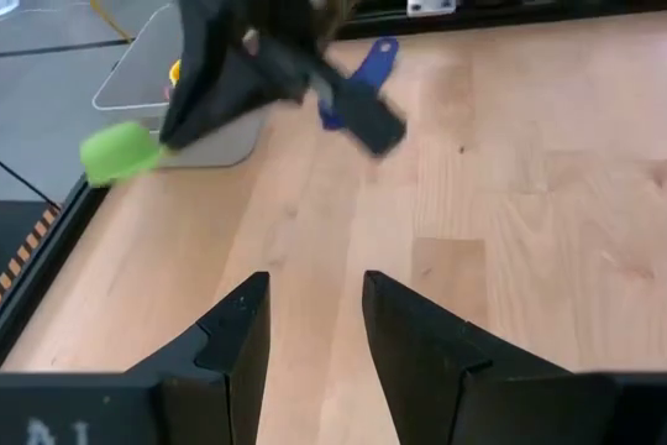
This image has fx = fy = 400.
How far does the hand need to go straight ahead to be even with the light grey basket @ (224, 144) in cm? No need to be exact. Say it as you would aloud.

Twenty-seven centimetres

What's the sideways correction so the jaws line up with the light grey basket in cm? No need to be exact. Say it as you would aloud.

Left six centimetres

